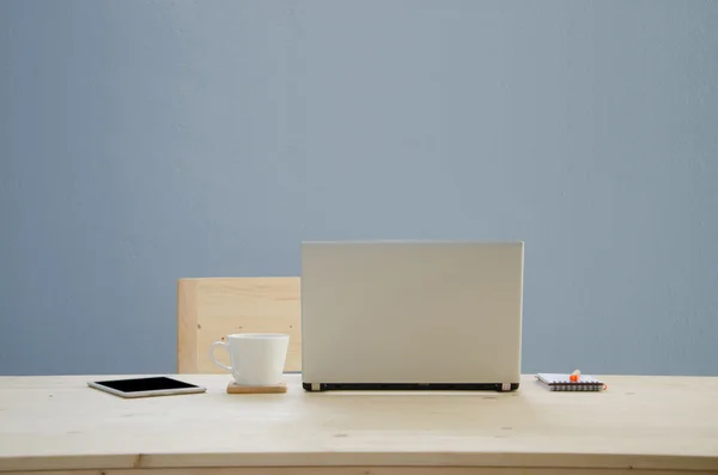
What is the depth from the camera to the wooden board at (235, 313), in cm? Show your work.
Opposite edges: (176, 327), (301, 327)
Real span parallel to the image plane: about 24.1 cm
Span in the image = 301 - 176 = 125 px
Focal length: about 1610 px
Distance from the camera = focal length * real span / span in the image = 1610 * 24.1 / 125 = 310.4 cm
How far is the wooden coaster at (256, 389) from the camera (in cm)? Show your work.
Opposite edges: (226, 388), (287, 388)
Real span parallel to the image plane: about 9.7 cm
Span in the image = 287 - 226 = 61 px
Distance from the camera = focal length * real span / span in the image = 1610 * 9.7 / 61 = 256.0 cm
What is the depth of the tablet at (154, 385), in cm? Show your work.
Opposite edges: (88, 383), (205, 390)
Real span parallel to the image plane: about 18.9 cm
Span in the image = sqrt((205 - 88)^2 + (390 - 383)^2) = 117 px
Distance from the camera = focal length * real span / span in the image = 1610 * 18.9 / 117 = 260.1 cm
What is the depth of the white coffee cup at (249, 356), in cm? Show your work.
Opposite edges: (209, 354), (286, 354)
Real span parallel to the image plane: about 12.5 cm
Span in the image = 286 - 209 = 77 px
Distance from the camera = focal length * real span / span in the image = 1610 * 12.5 / 77 = 261.4 cm
